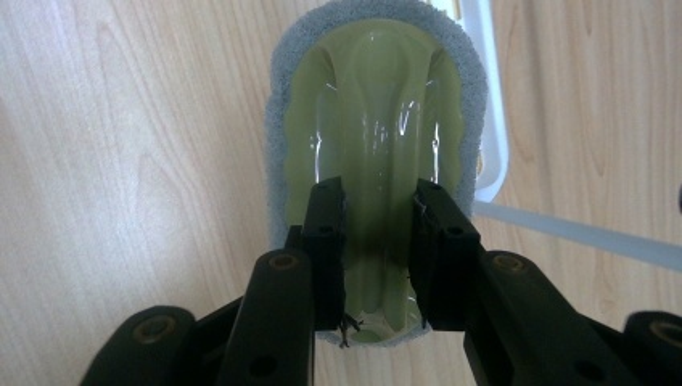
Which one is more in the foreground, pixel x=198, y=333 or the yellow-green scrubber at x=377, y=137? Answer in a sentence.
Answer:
Between pixel x=198, y=333 and the yellow-green scrubber at x=377, y=137, the one that comes first in depth is pixel x=198, y=333.
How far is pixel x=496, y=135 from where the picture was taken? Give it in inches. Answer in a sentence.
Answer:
Measured from the camera, pixel x=496, y=135 is 7.7 inches away.
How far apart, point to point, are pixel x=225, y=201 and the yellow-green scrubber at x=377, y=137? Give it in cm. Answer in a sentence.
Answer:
From pixel x=225, y=201 to the yellow-green scrubber at x=377, y=137 it is 11.5 centimeters.
